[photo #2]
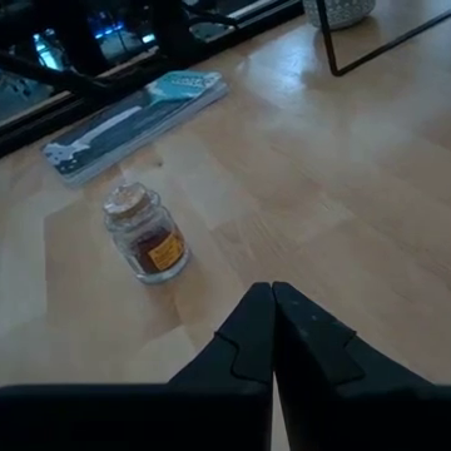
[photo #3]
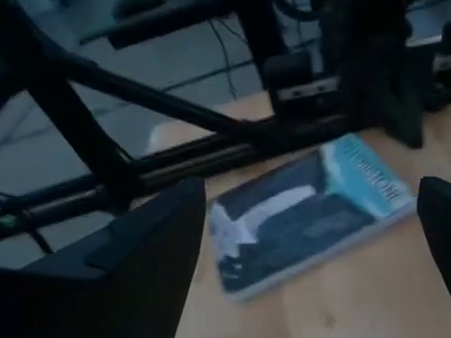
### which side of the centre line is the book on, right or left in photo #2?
Left.

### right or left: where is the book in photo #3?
Right.

